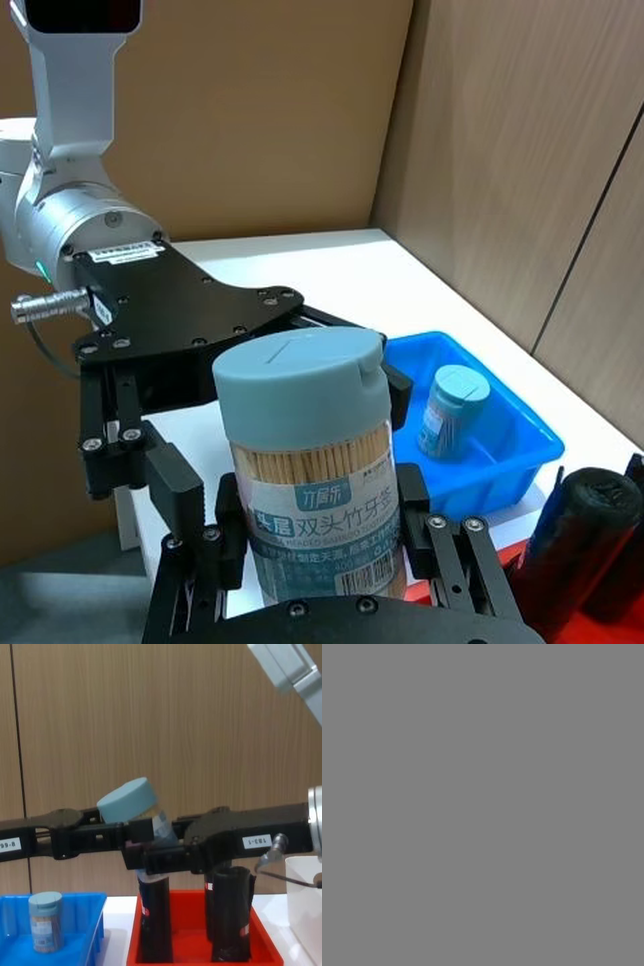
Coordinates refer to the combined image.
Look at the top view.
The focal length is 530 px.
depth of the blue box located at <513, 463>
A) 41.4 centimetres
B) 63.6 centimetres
A
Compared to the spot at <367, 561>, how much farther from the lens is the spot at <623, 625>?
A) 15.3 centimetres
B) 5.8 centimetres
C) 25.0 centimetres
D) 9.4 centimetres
C
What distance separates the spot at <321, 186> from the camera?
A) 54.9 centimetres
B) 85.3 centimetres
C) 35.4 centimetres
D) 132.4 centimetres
B
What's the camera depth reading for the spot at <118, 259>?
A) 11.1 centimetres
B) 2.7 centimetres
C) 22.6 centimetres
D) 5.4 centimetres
C
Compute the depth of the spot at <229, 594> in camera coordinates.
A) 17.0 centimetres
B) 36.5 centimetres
B
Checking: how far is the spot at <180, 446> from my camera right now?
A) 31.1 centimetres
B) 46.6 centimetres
B
